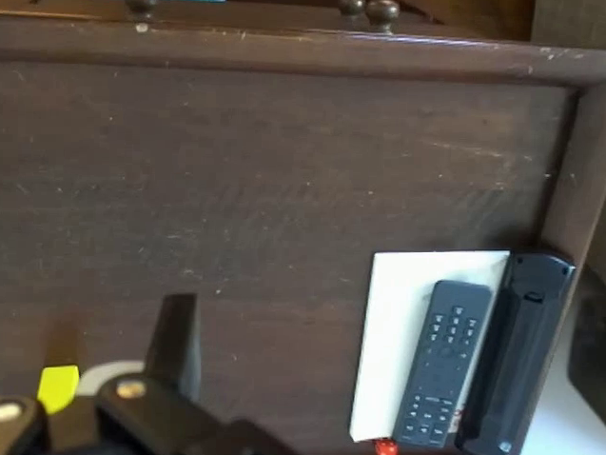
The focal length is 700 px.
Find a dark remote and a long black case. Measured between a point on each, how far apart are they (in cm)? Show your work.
Dark remote: at (443, 365), depth ≈ 55.5 cm
Long black case: at (518, 357), depth ≈ 53.8 cm
Difference across the image ≈ 5.4 cm
Depth difference = 55.5 - 53.8 = 1.7 cm
Straight-line distance = sqrt(difference across the image^2 + depth difference^2) = sqrt(5.4^2 + 1.7^2) = 5.7 cm
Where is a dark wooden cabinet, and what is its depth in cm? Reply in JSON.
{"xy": [226, 206], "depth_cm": 49.9}
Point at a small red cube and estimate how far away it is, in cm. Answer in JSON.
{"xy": [386, 450], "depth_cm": 60.4}
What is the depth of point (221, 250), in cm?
51.5
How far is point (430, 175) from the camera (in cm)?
50.0
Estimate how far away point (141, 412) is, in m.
0.109
